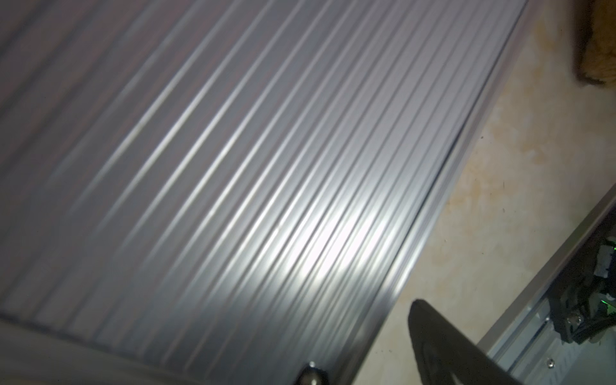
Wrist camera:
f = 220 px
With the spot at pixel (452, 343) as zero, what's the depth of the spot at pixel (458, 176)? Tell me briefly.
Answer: About 8.8 centimeters.
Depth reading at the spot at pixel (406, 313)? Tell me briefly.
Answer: Approximately 15.2 centimeters.
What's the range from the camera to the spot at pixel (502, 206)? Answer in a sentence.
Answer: I'd say 18.0 centimeters.
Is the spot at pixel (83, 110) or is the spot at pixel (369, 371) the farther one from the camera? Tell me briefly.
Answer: The spot at pixel (369, 371), by depth.
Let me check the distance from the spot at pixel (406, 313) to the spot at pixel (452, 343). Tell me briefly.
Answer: 9.3 centimeters or so.
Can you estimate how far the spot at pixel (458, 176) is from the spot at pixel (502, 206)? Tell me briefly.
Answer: Estimated: 6.1 centimeters.
